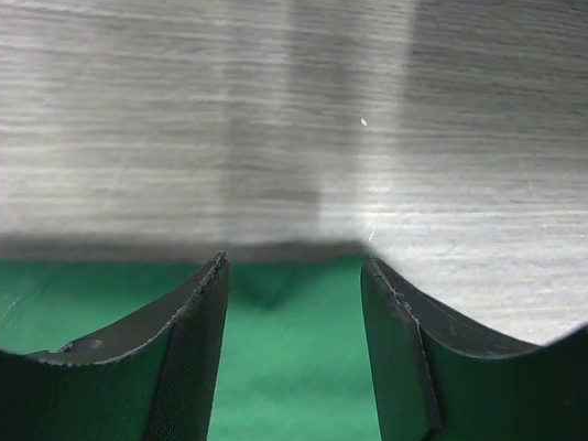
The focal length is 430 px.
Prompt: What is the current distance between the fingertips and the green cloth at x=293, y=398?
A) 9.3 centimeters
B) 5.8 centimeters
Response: A)

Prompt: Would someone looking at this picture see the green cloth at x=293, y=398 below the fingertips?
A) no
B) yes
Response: B)

